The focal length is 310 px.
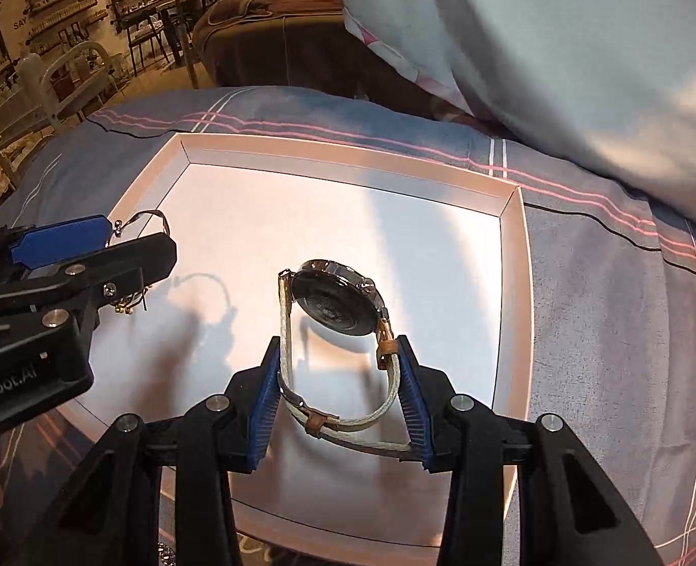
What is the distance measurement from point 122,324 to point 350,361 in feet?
0.546

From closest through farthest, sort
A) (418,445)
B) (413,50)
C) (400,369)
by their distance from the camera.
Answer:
(418,445) → (400,369) → (413,50)

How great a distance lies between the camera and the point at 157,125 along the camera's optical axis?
318 millimetres

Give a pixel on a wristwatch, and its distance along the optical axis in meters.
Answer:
[336,300], 0.123 meters

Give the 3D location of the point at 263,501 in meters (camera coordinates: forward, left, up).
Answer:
(0.139, 0.045, -0.123)

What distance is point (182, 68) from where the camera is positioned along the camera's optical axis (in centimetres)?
218.9

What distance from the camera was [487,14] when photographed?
0.195 m

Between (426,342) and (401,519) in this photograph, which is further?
(426,342)

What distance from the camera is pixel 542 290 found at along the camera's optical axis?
0.196 metres

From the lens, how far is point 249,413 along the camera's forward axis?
76 millimetres

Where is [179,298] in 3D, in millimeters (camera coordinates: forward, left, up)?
(197, 117, -12)

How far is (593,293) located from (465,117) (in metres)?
0.316

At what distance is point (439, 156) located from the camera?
25.6 centimetres

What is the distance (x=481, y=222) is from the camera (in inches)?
8.95

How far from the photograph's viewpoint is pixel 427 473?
0.148 m

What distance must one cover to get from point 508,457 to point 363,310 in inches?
3.00

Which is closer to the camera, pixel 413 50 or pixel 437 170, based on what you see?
pixel 437 170

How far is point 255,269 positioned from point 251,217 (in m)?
0.047
